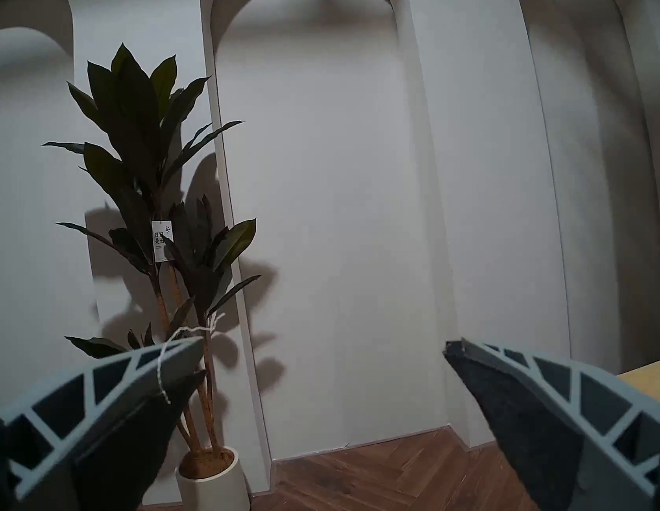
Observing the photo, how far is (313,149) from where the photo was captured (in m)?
1.546

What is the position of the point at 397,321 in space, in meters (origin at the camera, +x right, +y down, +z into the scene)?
(0.284, 0.283, 1.622)

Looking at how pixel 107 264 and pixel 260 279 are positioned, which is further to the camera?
pixel 260 279

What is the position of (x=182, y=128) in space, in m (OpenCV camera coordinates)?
(-0.519, -0.444, 1.298)

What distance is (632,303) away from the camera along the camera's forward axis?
5.705ft

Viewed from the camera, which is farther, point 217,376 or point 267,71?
point 267,71

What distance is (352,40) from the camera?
153.5 cm

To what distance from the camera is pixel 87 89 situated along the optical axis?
4.137 feet

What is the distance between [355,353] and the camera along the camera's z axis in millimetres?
1612

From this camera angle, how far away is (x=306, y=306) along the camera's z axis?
5.185ft

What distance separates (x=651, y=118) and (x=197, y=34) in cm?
214.4

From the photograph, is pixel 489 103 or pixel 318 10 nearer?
pixel 489 103

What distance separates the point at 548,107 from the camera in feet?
5.375

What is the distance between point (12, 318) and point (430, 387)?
1799mm

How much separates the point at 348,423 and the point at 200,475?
0.647 m

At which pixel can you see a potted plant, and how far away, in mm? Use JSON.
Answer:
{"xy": [213, 497], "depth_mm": 1170}

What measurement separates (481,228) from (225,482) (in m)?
1.267

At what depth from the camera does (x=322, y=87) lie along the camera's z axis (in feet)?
5.035
